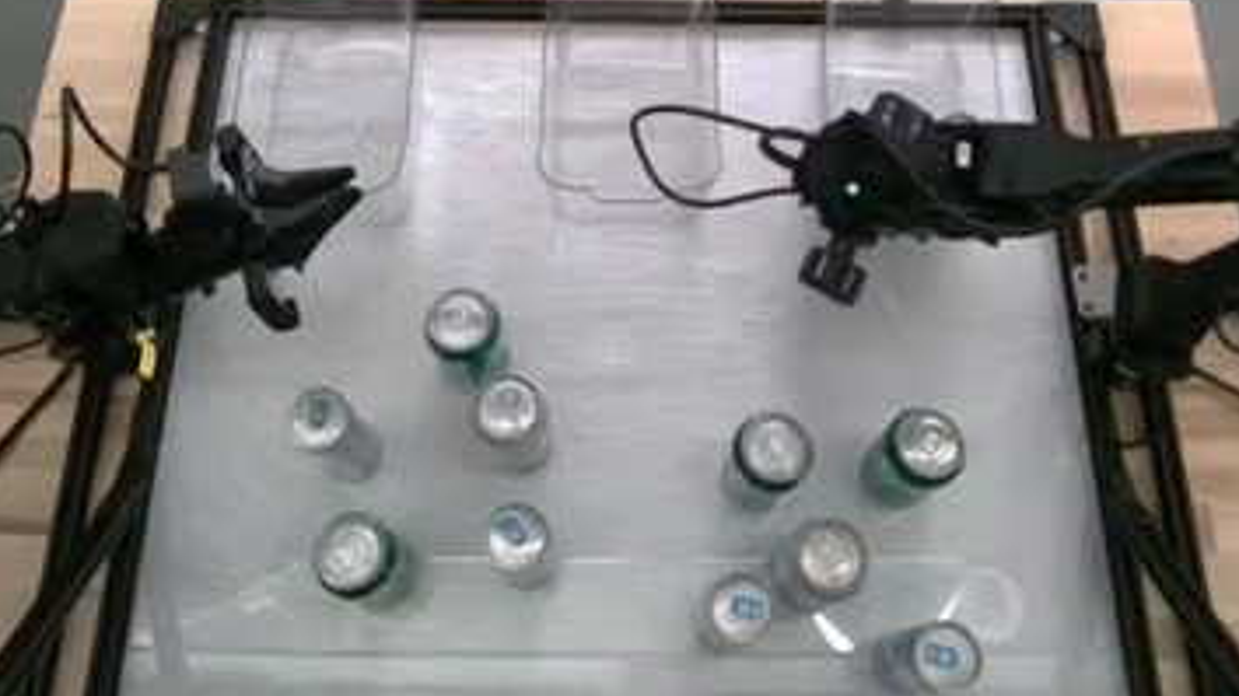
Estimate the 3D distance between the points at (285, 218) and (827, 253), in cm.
43.6
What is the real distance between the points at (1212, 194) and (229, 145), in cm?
71.2
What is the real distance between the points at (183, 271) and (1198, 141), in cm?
72.0
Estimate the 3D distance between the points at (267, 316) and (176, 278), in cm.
9.1
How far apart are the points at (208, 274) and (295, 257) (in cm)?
6.6
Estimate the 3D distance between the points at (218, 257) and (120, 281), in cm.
7.1
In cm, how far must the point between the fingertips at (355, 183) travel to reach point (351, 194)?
1.4
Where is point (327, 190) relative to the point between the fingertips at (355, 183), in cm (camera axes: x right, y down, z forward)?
-2.4, 0.6, 0.9
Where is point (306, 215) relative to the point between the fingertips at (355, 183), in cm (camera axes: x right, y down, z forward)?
-3.2, 2.4, -2.4
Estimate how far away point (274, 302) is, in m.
0.801
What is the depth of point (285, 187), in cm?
87.2
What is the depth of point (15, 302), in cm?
84.3
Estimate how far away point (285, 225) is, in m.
0.843
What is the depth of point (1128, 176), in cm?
73.5
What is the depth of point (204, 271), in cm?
85.0
